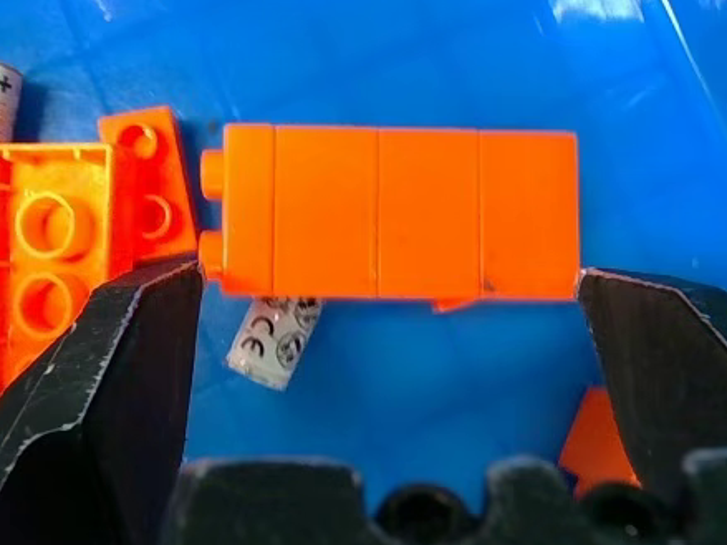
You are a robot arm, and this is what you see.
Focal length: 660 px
The hollow orange brick at [43, 259] sits 111mm from the camera.
The spot at pixel [530, 81] sits 146mm from the camera.
The long orange block at [388, 214] sits 108mm from the camera.
